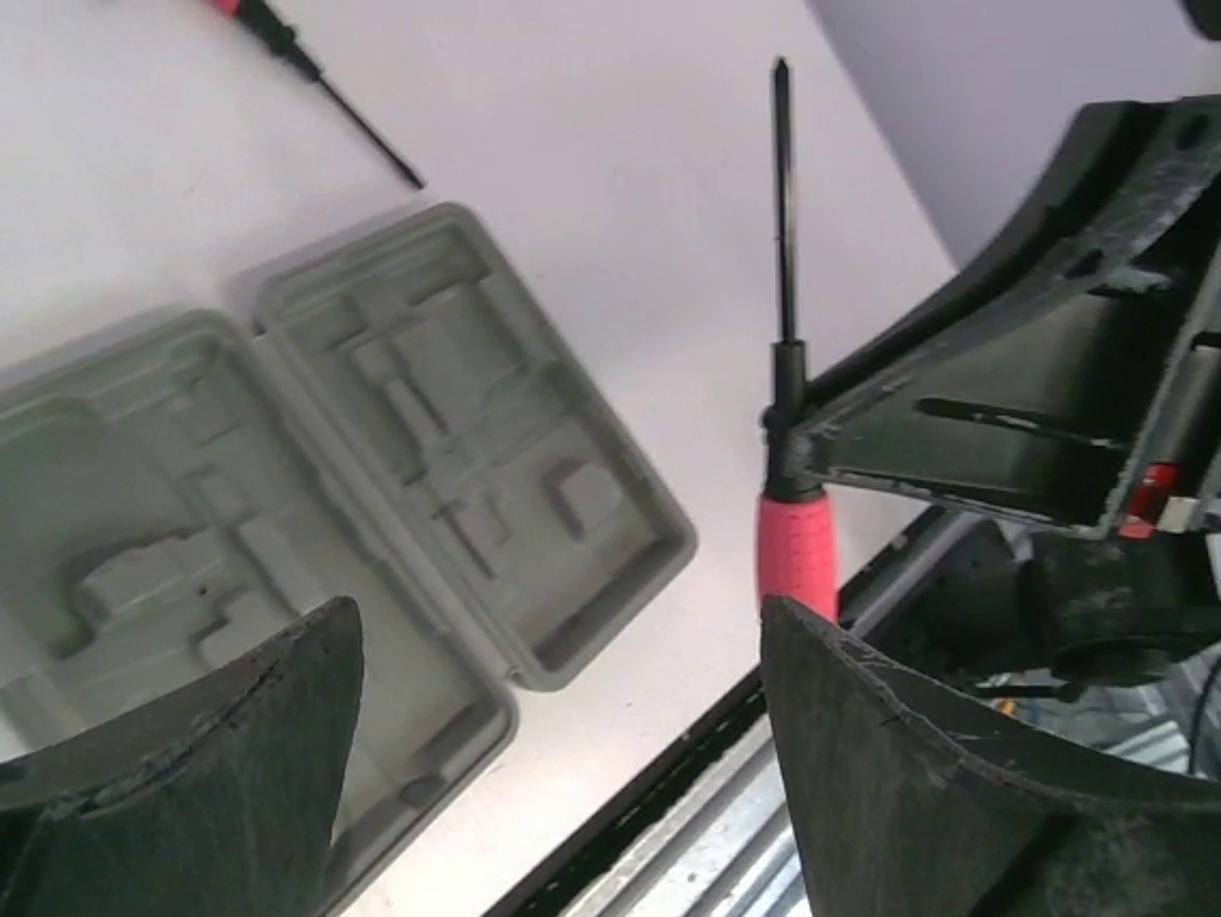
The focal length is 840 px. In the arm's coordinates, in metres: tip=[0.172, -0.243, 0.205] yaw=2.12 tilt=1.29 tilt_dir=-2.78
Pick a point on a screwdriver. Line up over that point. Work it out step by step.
Screwdriver: pixel (795, 547)
Going straight down, the gripper lands at: (283, 727)
Gap right in the image ≈ 0.092 m
Gap up in the image ≈ 0.036 m
Image right, in the arm's axes = (cos(yaw), sin(yaw)) = (cos(2.12), sin(2.12)) = (-0.522, 0.853)
Image up, in the arm's axes = (-sin(yaw), cos(yaw)) = (-0.853, -0.522)
Move = gap right × image right + gap up × image up = 0.092 × (-0.522, 0.853) + 0.036 × (-0.853, -0.522) = (-0.079, 0.060) m
Target = tip + move = (0.172, -0.243) + (-0.079, 0.060) = (0.093, -0.183) m
Distance to move = √((-0.079)² + 0.060²) = 0.099 m
Lined up already (within 0.02 m)? 0.099 ≥ 0.02, so no
